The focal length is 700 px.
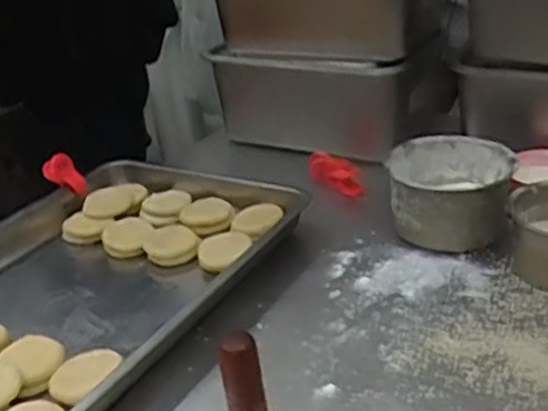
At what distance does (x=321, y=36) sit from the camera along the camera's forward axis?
1.184 meters

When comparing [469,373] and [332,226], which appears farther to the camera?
[332,226]

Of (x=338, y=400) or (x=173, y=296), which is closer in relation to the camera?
(x=338, y=400)

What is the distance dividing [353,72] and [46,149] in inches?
40.02

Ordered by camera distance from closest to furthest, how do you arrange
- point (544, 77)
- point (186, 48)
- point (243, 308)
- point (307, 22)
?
1. point (243, 308)
2. point (544, 77)
3. point (307, 22)
4. point (186, 48)

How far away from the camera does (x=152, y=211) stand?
0.926 metres

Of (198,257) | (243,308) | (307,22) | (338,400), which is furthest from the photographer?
(307,22)

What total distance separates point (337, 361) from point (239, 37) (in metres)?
0.809

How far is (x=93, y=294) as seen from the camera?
0.809m

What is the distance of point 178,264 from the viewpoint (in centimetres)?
83.6

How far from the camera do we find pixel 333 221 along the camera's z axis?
898mm

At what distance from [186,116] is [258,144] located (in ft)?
3.929

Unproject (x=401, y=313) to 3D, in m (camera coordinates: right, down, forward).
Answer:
(0.131, 0.111, 0.720)

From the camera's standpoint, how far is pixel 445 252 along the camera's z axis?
824 millimetres

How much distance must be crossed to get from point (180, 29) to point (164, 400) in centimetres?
154.9

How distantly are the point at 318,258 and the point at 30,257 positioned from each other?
359mm

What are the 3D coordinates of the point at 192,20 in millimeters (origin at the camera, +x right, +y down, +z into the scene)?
(-223, -506, 1938)

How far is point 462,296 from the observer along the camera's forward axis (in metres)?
0.743

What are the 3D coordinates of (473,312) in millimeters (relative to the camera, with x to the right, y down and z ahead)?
(205, 109, 714)

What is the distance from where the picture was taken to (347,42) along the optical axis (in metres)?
1.137

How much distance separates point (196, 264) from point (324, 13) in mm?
511

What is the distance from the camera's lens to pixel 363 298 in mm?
750

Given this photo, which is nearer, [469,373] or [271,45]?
[469,373]
